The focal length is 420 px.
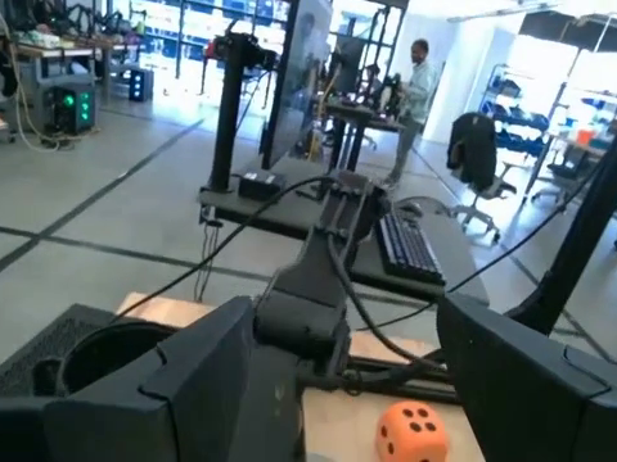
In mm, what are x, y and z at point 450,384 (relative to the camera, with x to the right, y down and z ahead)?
(274, 297, 801)

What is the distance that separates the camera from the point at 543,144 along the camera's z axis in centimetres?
489.6

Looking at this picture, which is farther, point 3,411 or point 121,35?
point 121,35

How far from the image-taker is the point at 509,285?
325.2cm

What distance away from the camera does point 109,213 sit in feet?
9.848

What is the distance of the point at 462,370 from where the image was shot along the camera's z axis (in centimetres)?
9.2

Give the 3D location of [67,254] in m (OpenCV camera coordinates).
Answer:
(-1.430, 0.141, 2.438)

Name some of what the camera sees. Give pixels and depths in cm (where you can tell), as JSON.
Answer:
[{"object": "person", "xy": [415, 77]}, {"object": "office chair", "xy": [477, 153], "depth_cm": 362.4}, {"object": "keyboard", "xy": [411, 248], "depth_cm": 113.5}]

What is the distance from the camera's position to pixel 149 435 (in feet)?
0.177

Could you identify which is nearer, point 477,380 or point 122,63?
point 477,380

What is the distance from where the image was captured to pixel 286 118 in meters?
1.017

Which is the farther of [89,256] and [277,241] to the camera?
[277,241]

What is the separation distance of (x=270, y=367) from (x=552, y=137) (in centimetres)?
536.2

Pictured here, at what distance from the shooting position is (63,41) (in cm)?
431.9

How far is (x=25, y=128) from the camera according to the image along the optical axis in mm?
4063

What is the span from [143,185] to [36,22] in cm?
238.3

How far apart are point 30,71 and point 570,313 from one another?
514.4cm

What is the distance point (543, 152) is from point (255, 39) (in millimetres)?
4728
